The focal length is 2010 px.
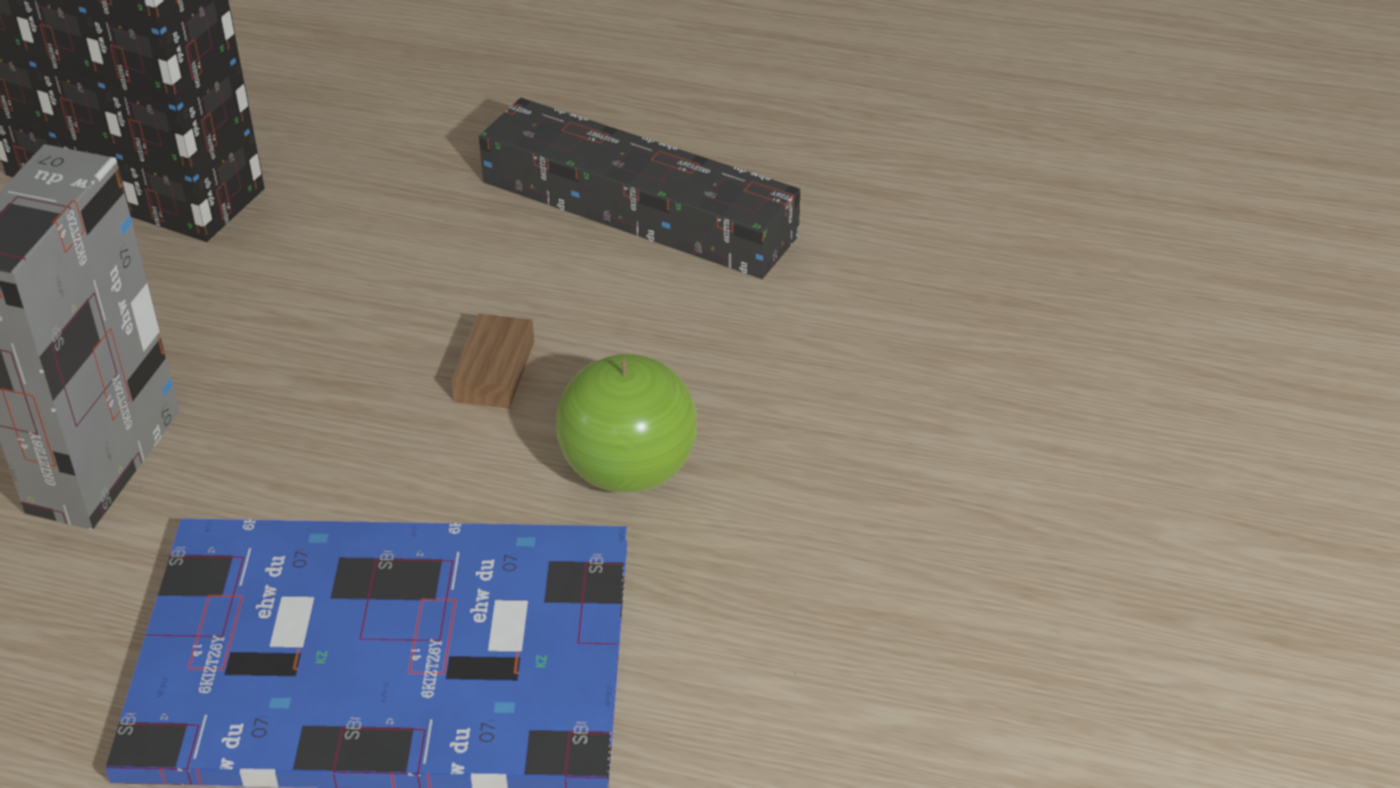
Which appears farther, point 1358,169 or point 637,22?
point 637,22

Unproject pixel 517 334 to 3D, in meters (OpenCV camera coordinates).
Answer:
(-0.102, -0.033, 1.119)

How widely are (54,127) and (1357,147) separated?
2.648ft

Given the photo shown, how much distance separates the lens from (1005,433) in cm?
108.2

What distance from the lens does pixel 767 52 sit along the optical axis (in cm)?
135.5

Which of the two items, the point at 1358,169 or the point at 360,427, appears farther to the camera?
the point at 1358,169

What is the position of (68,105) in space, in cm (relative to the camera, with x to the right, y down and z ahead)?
(-37.3, -17.0, 118.5)

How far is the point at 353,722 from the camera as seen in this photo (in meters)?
0.93

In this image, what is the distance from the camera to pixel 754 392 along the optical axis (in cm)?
110.7

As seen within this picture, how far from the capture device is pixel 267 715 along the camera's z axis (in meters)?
0.93

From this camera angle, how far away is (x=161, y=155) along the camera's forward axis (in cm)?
117.5

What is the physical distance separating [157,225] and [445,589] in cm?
36.8

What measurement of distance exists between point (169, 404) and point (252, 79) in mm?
331

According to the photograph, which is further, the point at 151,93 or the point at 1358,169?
the point at 1358,169

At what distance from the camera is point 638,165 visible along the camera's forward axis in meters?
1.20

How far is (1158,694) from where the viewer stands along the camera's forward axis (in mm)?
950

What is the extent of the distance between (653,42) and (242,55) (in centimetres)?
27.8
